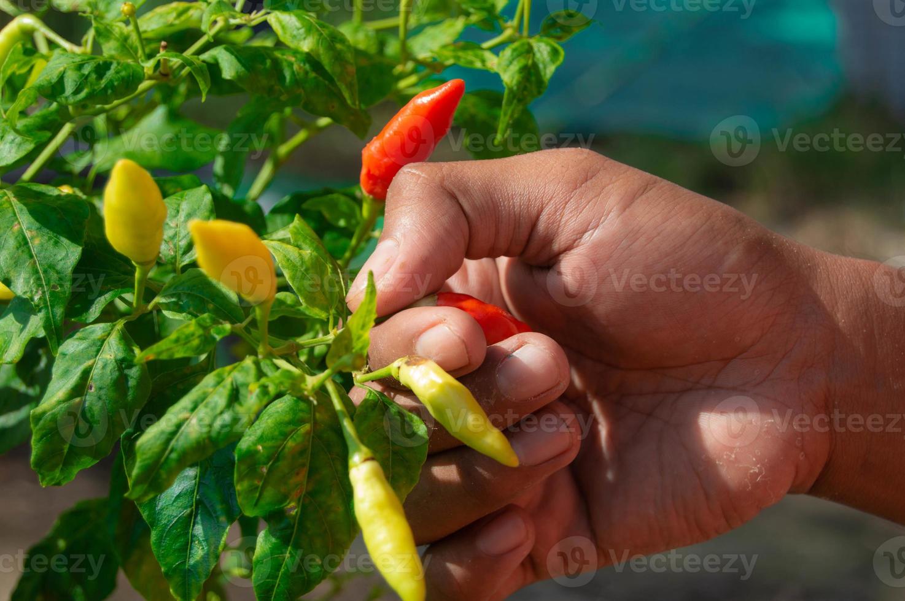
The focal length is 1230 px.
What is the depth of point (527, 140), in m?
0.352
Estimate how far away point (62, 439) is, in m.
0.260
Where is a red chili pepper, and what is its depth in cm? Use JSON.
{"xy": [409, 137], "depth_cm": 30.9}
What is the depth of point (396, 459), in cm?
25.8
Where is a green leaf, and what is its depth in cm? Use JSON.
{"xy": [309, 520], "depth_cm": 25.3}
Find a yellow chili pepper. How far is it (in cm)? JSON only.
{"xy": [454, 408], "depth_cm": 24.4}
